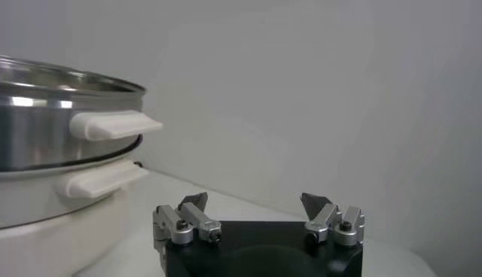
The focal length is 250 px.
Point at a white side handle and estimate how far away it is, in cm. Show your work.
Position in the image: (114, 123)
Edge pixels: (69, 127), (161, 123)
Size in the image = √((161 - 69)² + (127 - 123)²) = 92 px
True size ≈ 9.5 cm
Distance from the camera = focal length × true size / size in the image = 250 × 9.5 / 92 = 25.8 cm
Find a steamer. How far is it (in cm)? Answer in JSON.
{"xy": [53, 135], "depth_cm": 21.6}
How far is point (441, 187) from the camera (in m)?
0.475
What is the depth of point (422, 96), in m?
0.456
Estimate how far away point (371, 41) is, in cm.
46.1
